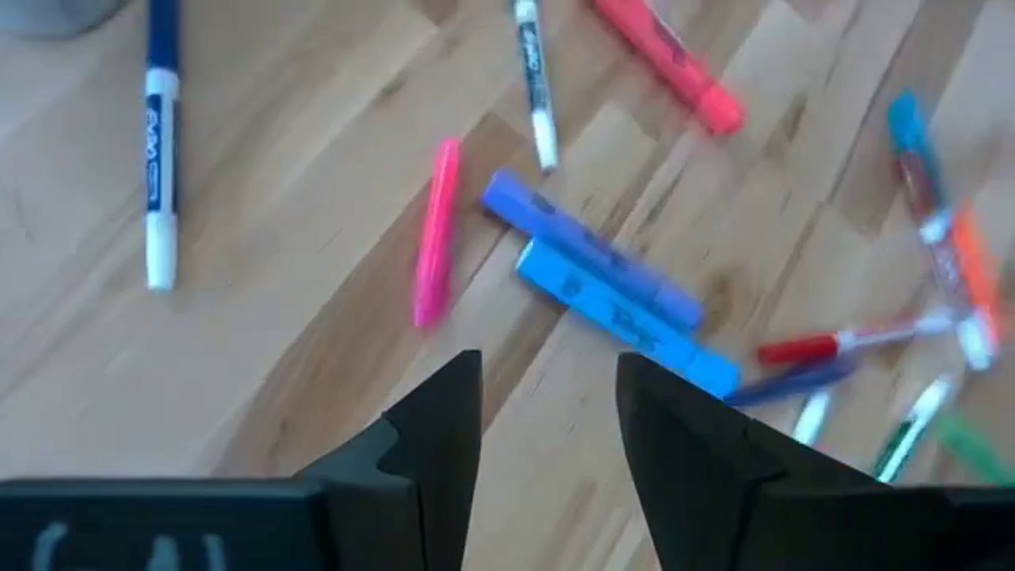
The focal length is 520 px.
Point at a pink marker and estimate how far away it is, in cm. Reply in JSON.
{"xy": [435, 230], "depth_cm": 22.6}
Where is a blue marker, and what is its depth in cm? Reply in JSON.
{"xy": [625, 322], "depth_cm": 23.5}
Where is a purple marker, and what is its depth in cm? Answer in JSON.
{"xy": [587, 251], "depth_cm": 23.6}
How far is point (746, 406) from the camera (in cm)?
25.7
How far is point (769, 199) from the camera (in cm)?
28.7
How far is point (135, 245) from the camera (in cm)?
20.2
